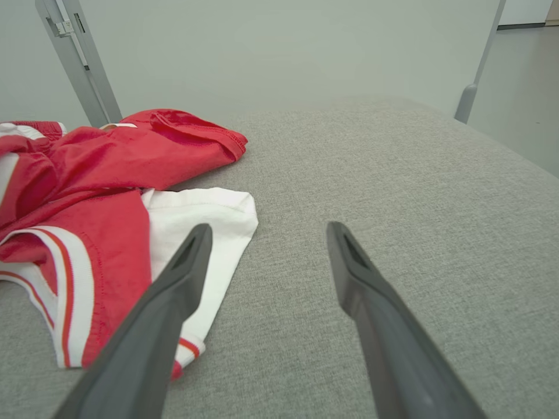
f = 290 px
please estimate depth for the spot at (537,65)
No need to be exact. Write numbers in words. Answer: two hundred seven centimetres
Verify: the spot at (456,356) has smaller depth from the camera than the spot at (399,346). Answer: no
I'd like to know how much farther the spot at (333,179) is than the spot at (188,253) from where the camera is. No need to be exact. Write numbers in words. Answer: eighteen centimetres
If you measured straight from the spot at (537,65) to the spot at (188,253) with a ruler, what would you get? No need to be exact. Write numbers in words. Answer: two hundred eighty-nine centimetres
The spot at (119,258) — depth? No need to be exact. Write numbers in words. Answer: seventeen centimetres
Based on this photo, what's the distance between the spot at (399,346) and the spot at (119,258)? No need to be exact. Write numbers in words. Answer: sixteen centimetres
